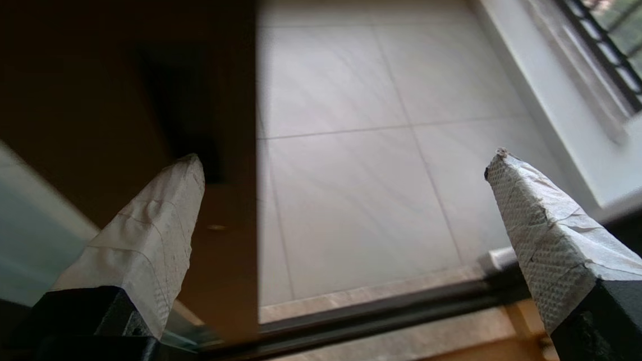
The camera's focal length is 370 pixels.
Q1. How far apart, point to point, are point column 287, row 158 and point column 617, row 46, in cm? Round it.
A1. Approximately 132 centimetres

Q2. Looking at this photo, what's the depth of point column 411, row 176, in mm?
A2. Approximately 1388 millimetres

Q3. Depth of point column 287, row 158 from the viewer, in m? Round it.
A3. Approximately 1.34 metres

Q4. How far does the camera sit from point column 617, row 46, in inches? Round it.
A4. Approximately 55 inches

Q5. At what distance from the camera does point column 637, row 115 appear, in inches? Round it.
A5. Approximately 49 inches

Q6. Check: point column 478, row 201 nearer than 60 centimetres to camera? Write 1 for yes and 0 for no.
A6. 0

